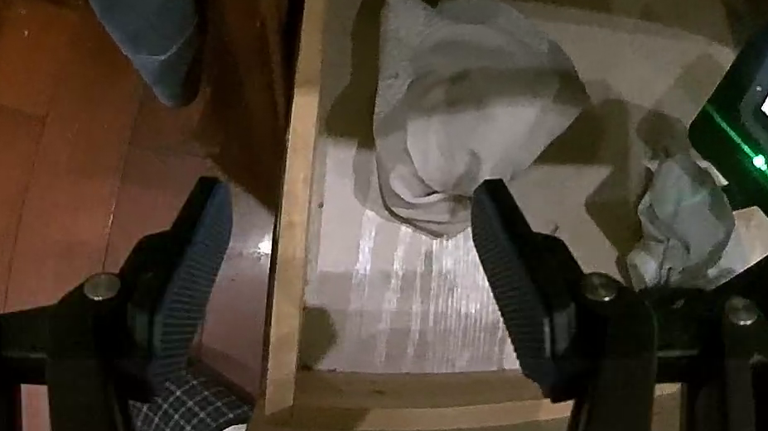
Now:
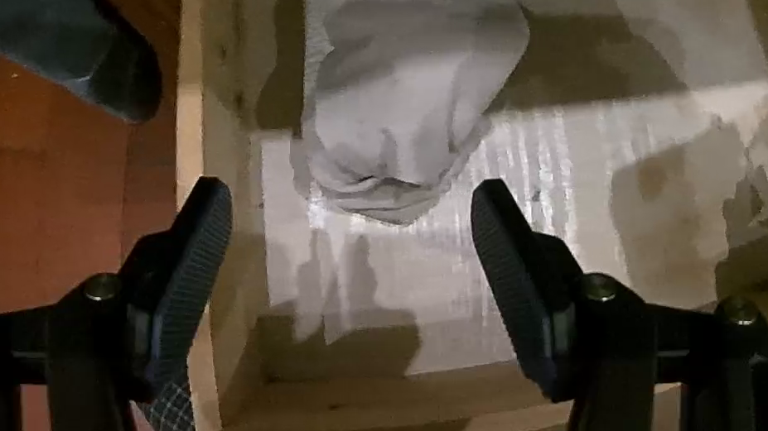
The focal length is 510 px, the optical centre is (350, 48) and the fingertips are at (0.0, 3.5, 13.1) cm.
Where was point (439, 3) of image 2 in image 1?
[519, 56]
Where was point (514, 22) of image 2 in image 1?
[579, 83]
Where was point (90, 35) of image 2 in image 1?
[179, 17]
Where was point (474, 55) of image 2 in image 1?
[552, 104]
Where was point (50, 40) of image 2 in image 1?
[148, 14]
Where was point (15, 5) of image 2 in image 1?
out of view
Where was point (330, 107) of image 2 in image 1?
[420, 127]
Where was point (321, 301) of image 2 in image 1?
[372, 298]
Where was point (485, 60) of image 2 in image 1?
[559, 110]
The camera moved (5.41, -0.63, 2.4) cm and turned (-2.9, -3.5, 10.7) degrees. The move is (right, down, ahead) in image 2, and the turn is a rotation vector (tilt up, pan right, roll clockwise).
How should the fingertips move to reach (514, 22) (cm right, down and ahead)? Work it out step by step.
In image 1: (579, 83)
Lens distortion: too large to triangulate
Estimated depth ≈ 18.7 cm
Right of the camera ≈ 6.2 cm
Down from the camera ≈ -1.0 cm
From the fingertips = (right, down, depth) − fingertips = (6.2, -1.0, 18.7) − (0.0, 3.5, 13.1) = (6.2, -4.5, 5.6) cm
Between the fingers? no
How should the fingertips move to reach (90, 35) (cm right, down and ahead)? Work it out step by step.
In image 1: (179, 17)
Lens distortion: too large to triangulate
Estimated depth ≈ 22.9 cm
Right of the camera ≈ -12.9 cm
Down from the camera ≈ -0.7 cm
From the fingertips = (right, down, depth) − fingertips = (-12.9, -0.7, 22.9) − (0.0, 3.5, 13.1) = (-12.9, -4.2, 9.8) cm
Between the fingers? no
